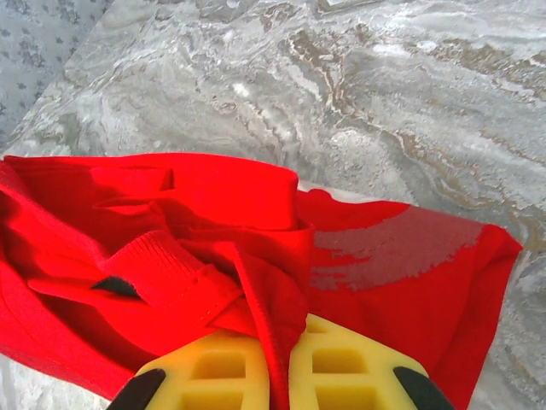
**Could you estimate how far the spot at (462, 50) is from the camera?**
Approximately 27.4 cm.

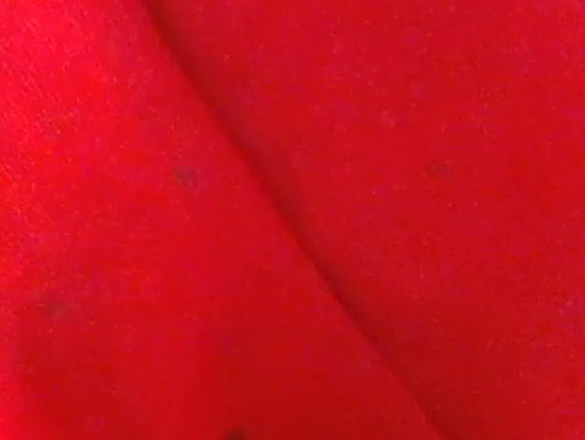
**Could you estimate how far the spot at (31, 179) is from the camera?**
Approximately 8.1 cm.

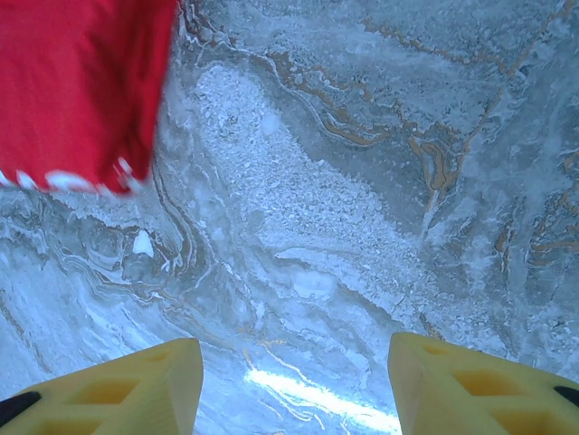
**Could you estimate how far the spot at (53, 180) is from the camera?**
Approximately 24.4 cm.

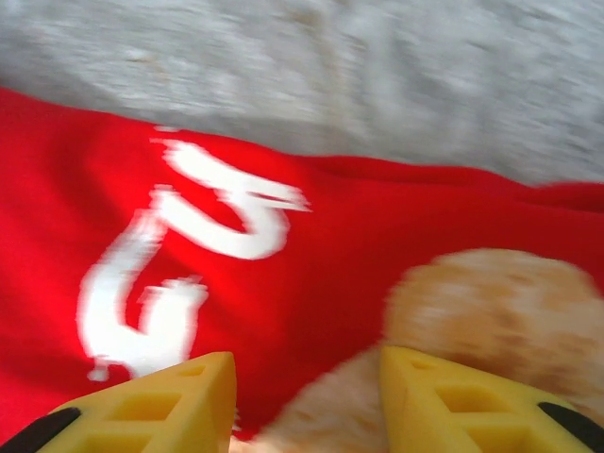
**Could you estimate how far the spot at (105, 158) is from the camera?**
Approximately 12.4 cm.

